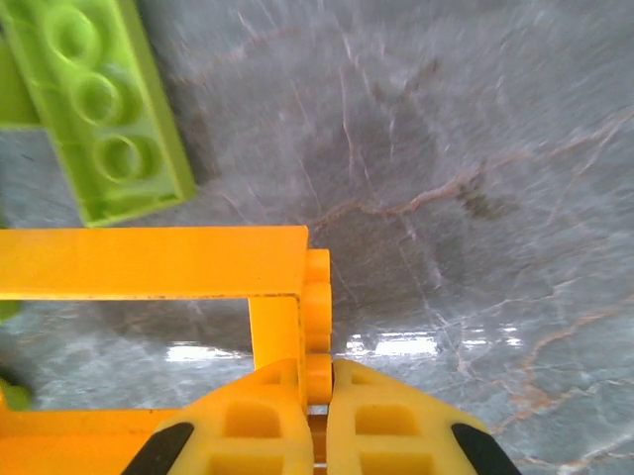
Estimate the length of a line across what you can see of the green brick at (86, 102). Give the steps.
Physical size ~ 3.4 cm
Opposite edges: (40, 119), (159, 77)
Size in the image = sqrt((159 - 40)**2 + (119 - 77)**2) = 126 px
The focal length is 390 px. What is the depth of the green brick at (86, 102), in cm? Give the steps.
Depth = focal length * physical size / size in the image = 390 * 3.4 / 126 = 10.5 cm
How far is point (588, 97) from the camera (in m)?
0.096
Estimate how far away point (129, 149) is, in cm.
10.9
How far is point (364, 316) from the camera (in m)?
0.118
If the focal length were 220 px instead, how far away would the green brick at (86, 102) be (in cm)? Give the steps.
Depth = focal length * physical size / size in the image = 220 * 3.4 / 126 = 5.9 cm
